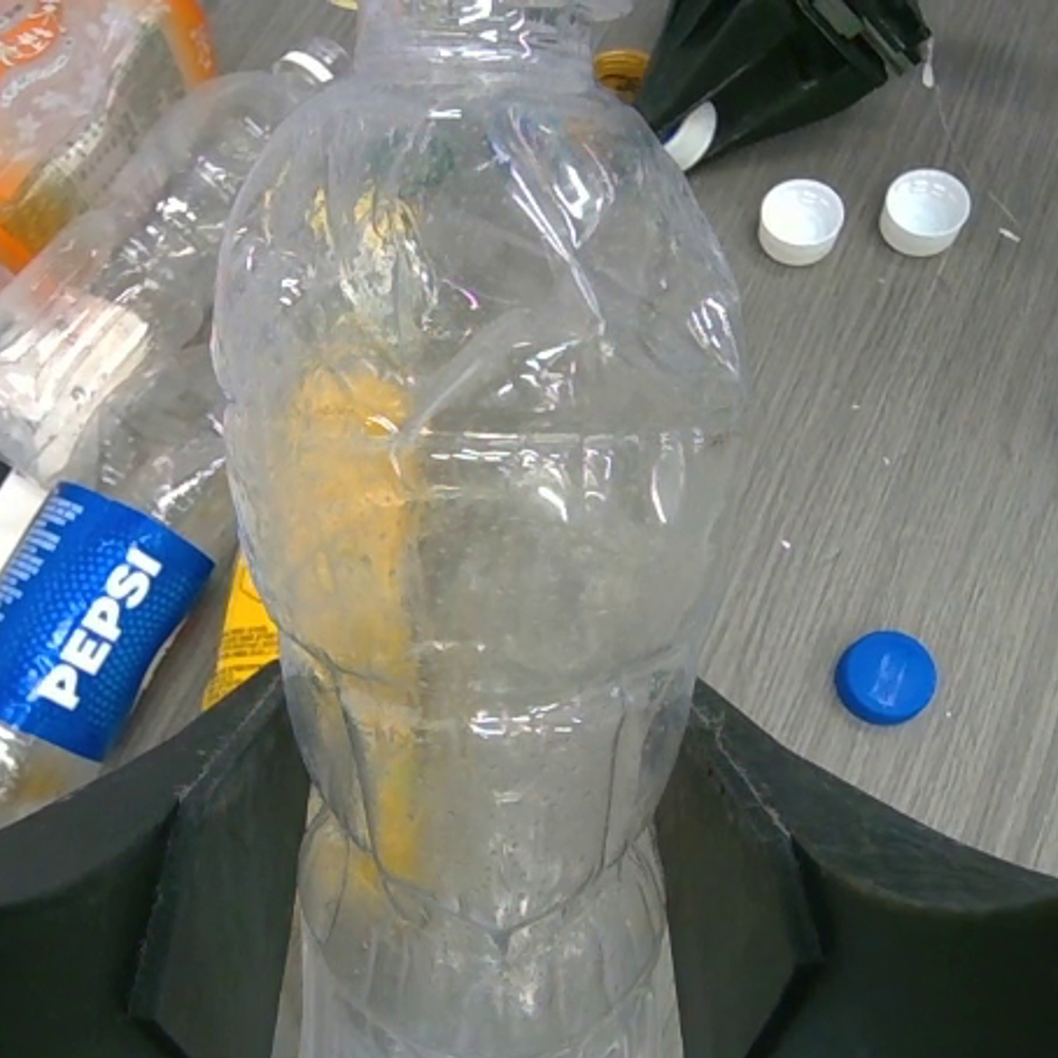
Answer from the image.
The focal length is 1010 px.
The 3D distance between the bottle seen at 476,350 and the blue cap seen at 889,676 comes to 11 inches.
